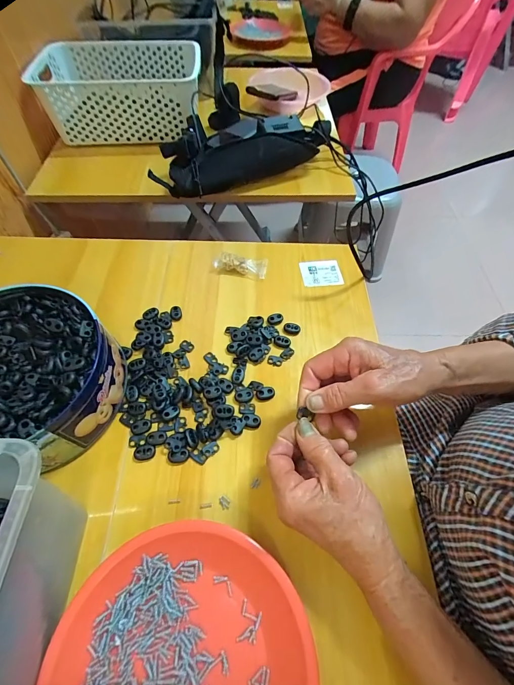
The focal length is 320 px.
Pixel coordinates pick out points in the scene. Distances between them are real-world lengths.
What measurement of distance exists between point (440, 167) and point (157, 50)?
228.7 centimetres

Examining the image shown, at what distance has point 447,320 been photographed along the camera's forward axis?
1.288 meters

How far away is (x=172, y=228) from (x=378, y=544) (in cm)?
126.6

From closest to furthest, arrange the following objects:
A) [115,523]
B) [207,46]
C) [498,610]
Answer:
[498,610], [115,523], [207,46]

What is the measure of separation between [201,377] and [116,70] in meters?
0.735

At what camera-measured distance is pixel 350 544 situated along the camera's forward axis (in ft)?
0.749

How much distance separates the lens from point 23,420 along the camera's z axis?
0.949ft

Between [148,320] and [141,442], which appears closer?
[141,442]

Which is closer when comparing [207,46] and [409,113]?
[207,46]

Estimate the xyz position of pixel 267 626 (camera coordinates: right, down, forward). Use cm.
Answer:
(0.9, 23.3, 26.1)

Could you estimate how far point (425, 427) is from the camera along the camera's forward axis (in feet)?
1.244

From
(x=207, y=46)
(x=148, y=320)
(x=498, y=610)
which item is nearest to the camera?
(x=498, y=610)

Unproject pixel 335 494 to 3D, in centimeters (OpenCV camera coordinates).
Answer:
(6.0, 11.6, 24.4)

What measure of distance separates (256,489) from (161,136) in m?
0.672

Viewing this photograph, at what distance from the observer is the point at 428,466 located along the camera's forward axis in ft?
1.100

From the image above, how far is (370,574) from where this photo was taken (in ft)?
0.736

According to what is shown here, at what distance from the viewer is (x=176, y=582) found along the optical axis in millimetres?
275

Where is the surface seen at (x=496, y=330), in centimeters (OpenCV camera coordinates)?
(25.6, -1.3, 34.0)

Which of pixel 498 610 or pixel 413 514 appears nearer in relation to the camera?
pixel 498 610

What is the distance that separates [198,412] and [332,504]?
6.96 inches

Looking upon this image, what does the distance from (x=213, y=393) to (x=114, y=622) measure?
0.681 ft

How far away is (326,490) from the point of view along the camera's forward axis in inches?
9.78

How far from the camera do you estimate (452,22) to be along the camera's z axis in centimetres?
98.1
